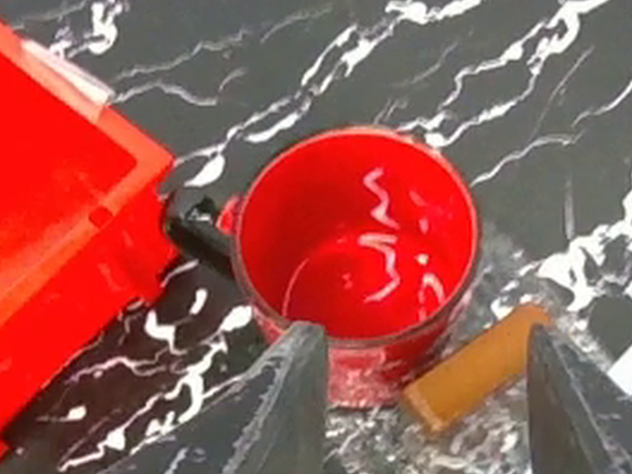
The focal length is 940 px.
the spot at pixel x=310, y=128 distance from lens: 18.2 inches
the spot at pixel x=101, y=41 or the spot at pixel x=381, y=250 nearer camera: the spot at pixel x=381, y=250
farther one between the spot at pixel x=111, y=374 and the spot at pixel x=410, y=168: the spot at pixel x=111, y=374
Euclidean distance the spot at pixel x=331, y=312 to the spot at pixel x=111, y=374: 3.8 inches
measured depth of the spot at pixel x=374, y=324: 15.9 inches
spatial distance the spot at pixel x=381, y=250 to the spot at pixel x=374, y=324: 1.3 inches
the spot at pixel x=331, y=312 z distance from camera: 16.0 inches
d(the spot at pixel x=410, y=168, the spot at pixel x=310, y=128): 4.5 inches
